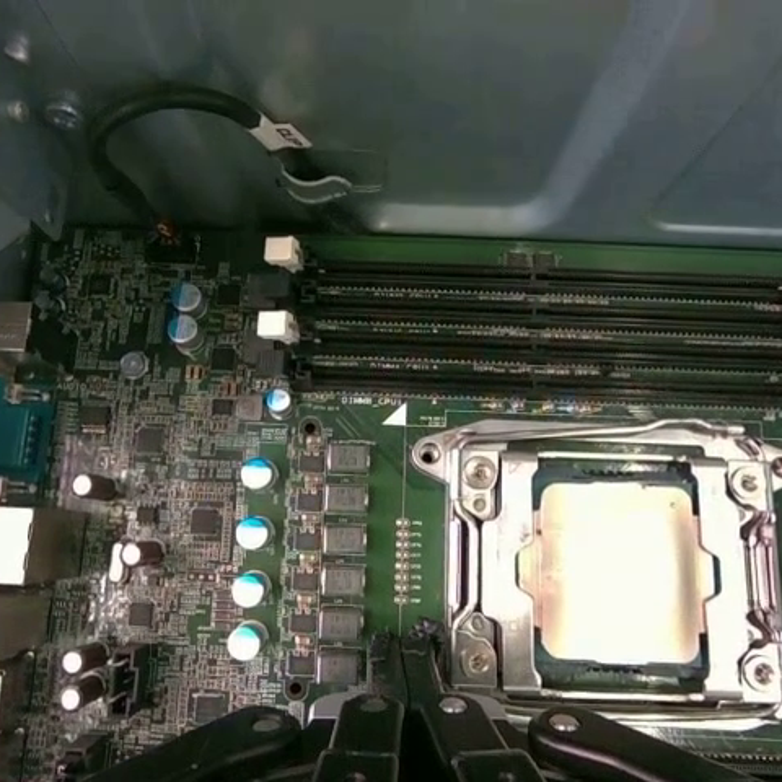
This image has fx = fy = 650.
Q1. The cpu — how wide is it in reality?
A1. roughly 5.0 centimetres

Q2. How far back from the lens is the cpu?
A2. It's roughly 16.0 centimetres from the lens.

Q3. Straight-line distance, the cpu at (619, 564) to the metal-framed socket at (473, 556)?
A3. Looks like 3.6 centimetres.

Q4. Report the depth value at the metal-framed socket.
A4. 16.4 centimetres or so.

